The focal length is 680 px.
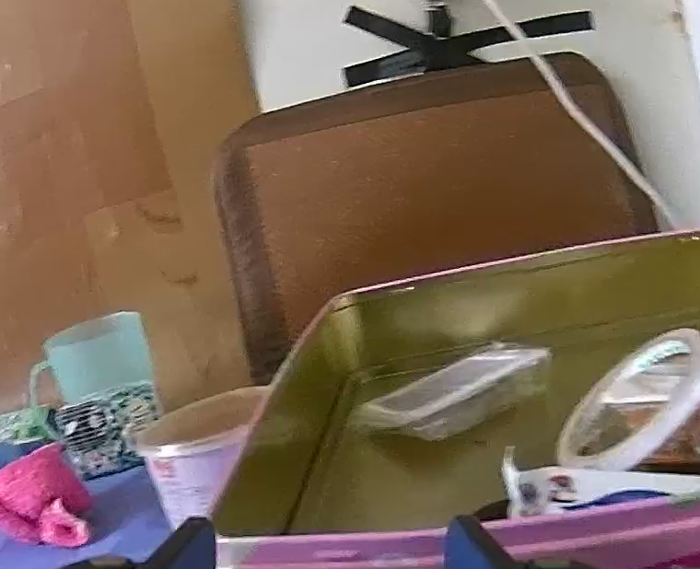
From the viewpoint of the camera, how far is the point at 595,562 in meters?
0.17

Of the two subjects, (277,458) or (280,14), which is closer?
(277,458)

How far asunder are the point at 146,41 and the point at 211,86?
2.73 inches

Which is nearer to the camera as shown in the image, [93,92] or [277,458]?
[277,458]

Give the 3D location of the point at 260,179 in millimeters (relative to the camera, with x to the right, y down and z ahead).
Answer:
(-72, -85, 551)

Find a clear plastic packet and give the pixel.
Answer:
[458, 391]

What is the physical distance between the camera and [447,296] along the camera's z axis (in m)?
0.47

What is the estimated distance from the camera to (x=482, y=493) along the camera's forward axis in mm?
307

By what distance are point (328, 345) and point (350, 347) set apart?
4.8cm

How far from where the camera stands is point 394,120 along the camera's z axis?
54.8 centimetres

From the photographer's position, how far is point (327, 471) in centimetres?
35.9

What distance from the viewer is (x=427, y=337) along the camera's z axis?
0.48 metres

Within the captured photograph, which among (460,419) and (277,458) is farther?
(460,419)

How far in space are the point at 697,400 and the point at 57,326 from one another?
529 mm

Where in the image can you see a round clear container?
(642,414)

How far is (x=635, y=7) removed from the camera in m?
0.57

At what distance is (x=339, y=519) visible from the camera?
12.30 inches

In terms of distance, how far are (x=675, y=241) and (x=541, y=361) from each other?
0.14 meters

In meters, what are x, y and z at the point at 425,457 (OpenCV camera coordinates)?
(0.040, 0.091, 0.355)
